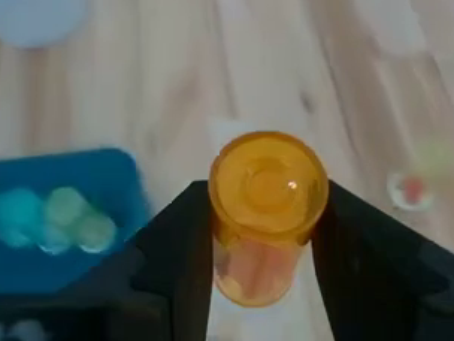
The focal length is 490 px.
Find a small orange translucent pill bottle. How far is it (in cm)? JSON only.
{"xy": [268, 172], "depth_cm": 9.3}
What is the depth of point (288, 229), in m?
0.088
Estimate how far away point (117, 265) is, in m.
0.067
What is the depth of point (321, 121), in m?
0.351
